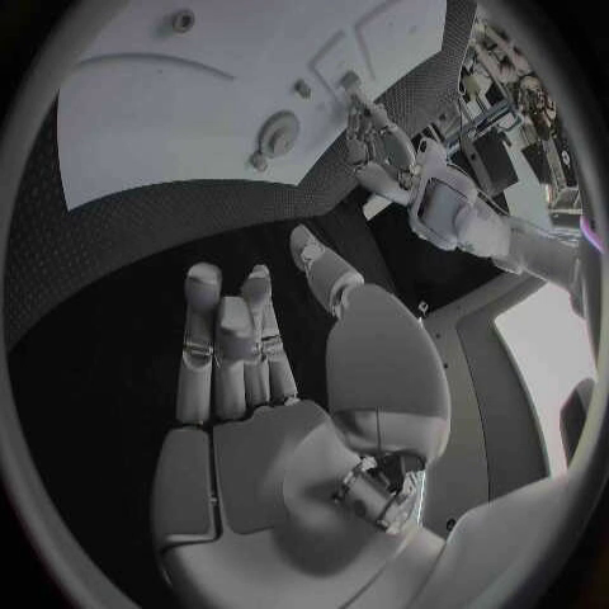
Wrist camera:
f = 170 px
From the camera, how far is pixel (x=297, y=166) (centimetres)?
29.3 centimetres from the camera.
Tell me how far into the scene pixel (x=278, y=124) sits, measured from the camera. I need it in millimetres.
164 millimetres from the camera.
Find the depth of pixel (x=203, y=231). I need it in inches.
It's roughly 10.7 inches from the lens.
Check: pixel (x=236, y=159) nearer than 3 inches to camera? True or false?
false
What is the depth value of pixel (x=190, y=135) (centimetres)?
Close to 11.5 centimetres.
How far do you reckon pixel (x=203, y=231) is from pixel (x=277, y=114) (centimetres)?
roughly 20.3 centimetres
